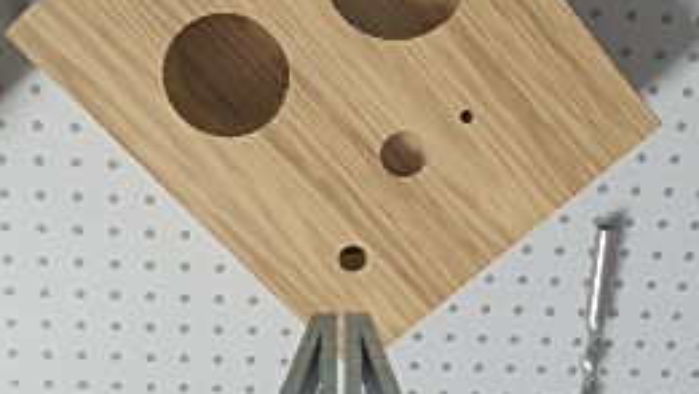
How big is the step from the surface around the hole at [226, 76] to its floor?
roughly 2.4 centimeters

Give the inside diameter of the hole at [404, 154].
roughly 1.4 centimeters

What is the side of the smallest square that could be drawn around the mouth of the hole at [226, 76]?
roughly 3.5 centimeters

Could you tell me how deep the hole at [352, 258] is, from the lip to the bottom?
roughly 1.3 centimeters

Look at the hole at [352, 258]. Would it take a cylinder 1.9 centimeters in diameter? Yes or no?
no

